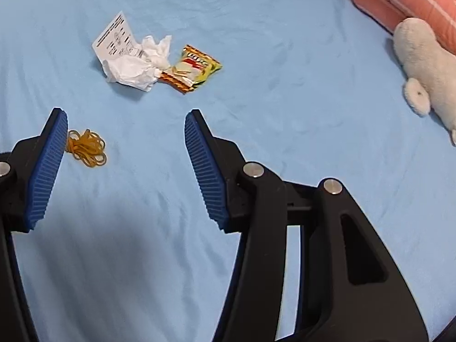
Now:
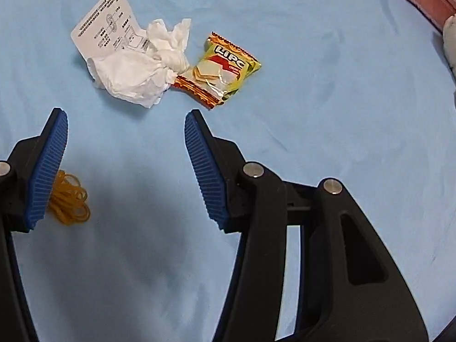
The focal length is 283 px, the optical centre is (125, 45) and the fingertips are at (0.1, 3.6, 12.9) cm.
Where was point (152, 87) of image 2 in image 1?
[146, 77]
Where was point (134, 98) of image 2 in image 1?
[135, 83]
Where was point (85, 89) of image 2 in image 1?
[99, 83]
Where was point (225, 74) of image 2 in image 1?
[194, 70]
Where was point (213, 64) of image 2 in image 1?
[186, 64]
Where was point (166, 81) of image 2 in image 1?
[154, 75]
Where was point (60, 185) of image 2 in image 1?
[86, 139]
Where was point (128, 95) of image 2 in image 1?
[131, 81]
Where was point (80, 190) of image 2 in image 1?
[100, 140]
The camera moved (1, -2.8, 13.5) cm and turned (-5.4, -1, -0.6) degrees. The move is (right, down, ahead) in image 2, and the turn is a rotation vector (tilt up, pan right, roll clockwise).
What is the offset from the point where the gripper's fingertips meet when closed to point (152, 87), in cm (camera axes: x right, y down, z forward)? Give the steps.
Same point in image 1: (146, 77)
Lens distortion: small
Corrected for the turn = (146, 77) rotated by (5.4, 1, 0.6) degrees = (151, 50)
Disparity in y = 50 - 87 = -37 px
Pixels from centre = 50 - 45 = 5 px
Depth = (focal length * move down - pixels from centre * move ahead) / disparity = (283 * (-2.8) - 5 * 13.5) / (-37) = (-792.4 - 67.5) / (-37) = -859.9 / (-37) = 23.2 cm
Right of the camera = (x - centre x) * depth / focal length = (152 - 125) * 23.2 / 283 = 2.2 cm
Down from the camera = (y - centre y) * depth / focal length = (87 - 45) * 23.2 / 283 = 3.4 cm
From the fingertips = (right, down, depth) - fingertips = (2.2, 3.4, 23.2) - (0.1, 3.6, 12.9) = (2.1, -0.2, 10.3) cm
Between the fingers? no
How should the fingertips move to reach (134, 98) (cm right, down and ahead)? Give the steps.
Same point in image 1: (135, 83)
Lens distortion: small
Corrected for the turn = (135, 83) rotated by (5.4, 1, 0.6) degrees = (140, 56)
Disparity in y = 56 - 98 = -42 px
Pixels from centre = 56 - 45 = 11 px
Depth = (focal length * move down - pixels from centre * move ahead) / disparity = (283 * (-2.8) - 11 * 13.5) / (-42) = (-792.4 - 148.5) / (-42) = -940.9 / (-42) = 22.4 cm
Right of the camera = (x - centre x) * depth / focal length = (134 - 125) * 22.4 / 283 = 0.7 cm
Down from the camera = (y - centre y) * depth / focal length = (98 - 45) * 22.4 / 283 = 4.2 cm
From the fingertips = (right, down, depth) - fingertips = (0.7, 4.2, 22.4) - (0.1, 3.6, 12.9) = (0.6, 0.6, 9.5) cm
Between the fingers? no
